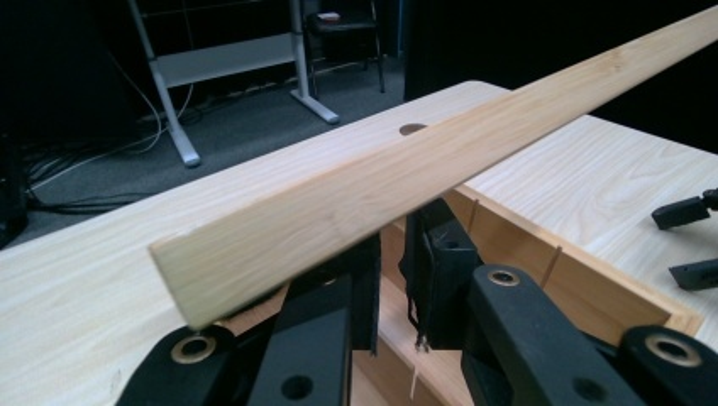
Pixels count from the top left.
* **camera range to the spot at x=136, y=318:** 30 centimeters
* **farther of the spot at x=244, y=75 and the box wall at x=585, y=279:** the spot at x=244, y=75
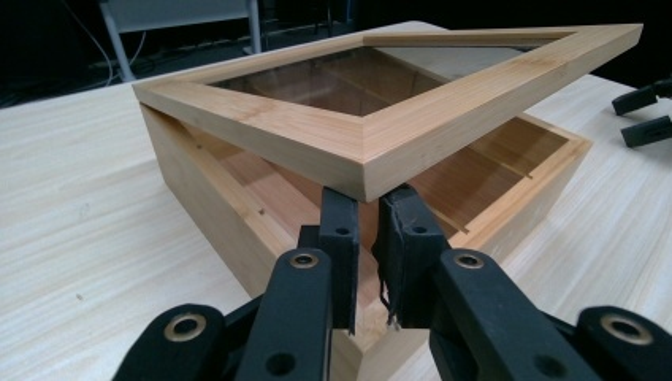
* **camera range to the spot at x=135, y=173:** 30 centimeters
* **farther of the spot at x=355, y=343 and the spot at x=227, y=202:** the spot at x=227, y=202
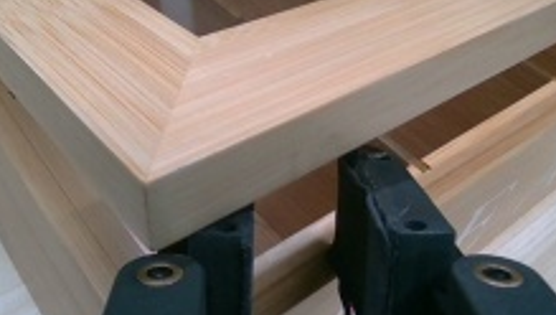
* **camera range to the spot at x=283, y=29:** 10 centimeters
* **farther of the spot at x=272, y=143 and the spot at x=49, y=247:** the spot at x=49, y=247
